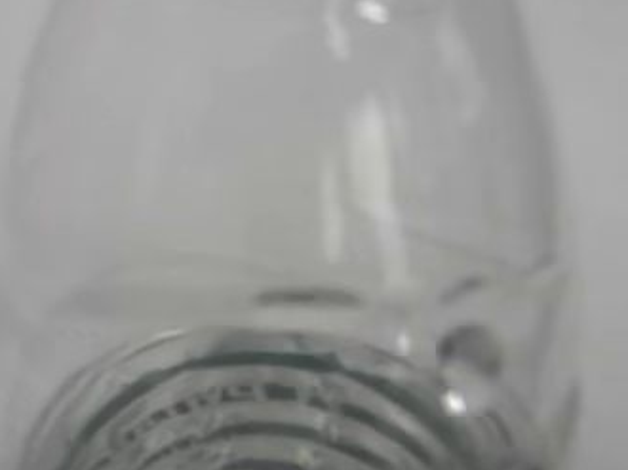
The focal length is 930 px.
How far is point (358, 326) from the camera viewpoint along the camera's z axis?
0.248m

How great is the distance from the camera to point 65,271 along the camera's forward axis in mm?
260

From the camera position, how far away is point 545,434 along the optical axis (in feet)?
0.725

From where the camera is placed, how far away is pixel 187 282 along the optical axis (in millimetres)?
259

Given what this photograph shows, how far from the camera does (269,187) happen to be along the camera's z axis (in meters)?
0.298

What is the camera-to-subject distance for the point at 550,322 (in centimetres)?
25.3

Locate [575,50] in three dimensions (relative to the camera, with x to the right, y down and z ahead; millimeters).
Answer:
(106, -75, 393)

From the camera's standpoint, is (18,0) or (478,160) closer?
(478,160)

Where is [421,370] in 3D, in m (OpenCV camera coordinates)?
(0.027, 0.034, 0.237)

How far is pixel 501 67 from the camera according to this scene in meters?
0.371

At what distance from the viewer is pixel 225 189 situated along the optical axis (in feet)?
0.970

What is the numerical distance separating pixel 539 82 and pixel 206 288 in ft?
0.565

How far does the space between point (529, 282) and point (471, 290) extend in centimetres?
1.7

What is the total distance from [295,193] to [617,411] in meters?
0.118

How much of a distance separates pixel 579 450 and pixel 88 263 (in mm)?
139

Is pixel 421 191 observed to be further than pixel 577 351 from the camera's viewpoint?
Yes

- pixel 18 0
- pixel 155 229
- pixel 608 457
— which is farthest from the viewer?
pixel 18 0
